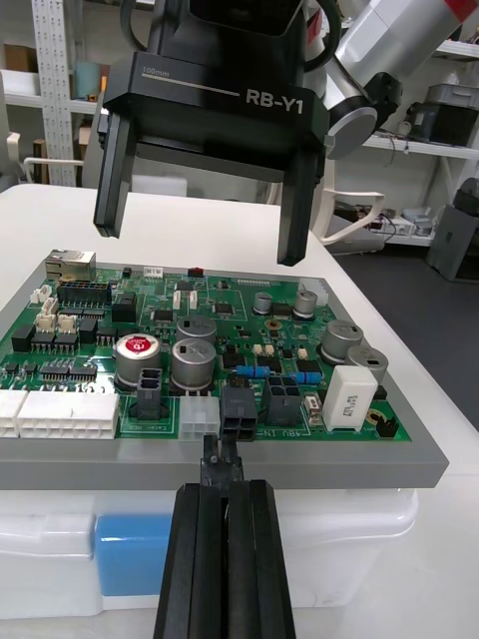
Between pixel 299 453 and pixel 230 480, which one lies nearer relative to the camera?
pixel 230 480

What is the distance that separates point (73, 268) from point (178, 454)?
0.143 metres

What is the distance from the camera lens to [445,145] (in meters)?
3.033

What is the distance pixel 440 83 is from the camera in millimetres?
2955

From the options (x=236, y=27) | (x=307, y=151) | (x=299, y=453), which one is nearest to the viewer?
(x=299, y=453)

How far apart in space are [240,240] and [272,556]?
75.0 centimetres

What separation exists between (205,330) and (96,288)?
0.075m

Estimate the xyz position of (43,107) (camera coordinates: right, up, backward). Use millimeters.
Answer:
(-1166, 1275, -2344)

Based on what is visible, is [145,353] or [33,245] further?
[33,245]

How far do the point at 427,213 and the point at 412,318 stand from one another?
162.6 centimetres

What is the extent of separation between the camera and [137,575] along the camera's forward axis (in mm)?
167

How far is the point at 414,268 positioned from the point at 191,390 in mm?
3540

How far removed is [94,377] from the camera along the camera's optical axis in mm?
162

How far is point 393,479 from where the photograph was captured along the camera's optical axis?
5.82 inches

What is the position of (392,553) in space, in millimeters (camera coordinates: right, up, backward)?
(110, -166, -273)

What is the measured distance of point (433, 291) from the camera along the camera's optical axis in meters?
2.913

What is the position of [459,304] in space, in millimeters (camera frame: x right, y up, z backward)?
(1583, 98, -2758)

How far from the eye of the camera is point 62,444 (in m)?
0.132

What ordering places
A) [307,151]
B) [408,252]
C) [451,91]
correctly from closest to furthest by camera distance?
[307,151] → [451,91] → [408,252]

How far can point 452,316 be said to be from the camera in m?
2.568

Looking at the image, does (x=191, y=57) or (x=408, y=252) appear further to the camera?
(x=408, y=252)

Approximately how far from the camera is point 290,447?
0.143 meters

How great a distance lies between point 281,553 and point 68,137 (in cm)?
282.9
